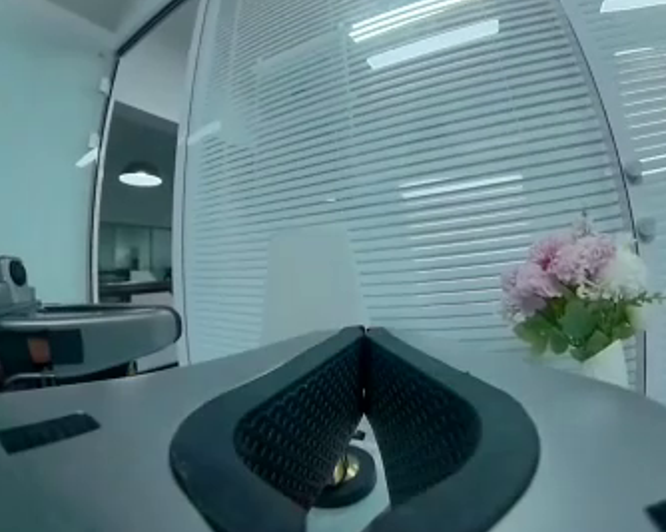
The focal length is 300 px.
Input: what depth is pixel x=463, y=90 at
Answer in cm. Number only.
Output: 48.2
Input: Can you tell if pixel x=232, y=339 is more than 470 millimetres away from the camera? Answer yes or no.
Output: Yes.
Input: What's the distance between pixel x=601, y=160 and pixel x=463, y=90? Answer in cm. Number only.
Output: 29.0
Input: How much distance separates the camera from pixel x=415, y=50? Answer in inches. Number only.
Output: 20.4
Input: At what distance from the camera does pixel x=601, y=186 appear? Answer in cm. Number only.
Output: 38.0
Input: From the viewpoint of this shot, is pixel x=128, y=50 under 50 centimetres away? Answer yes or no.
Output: No.
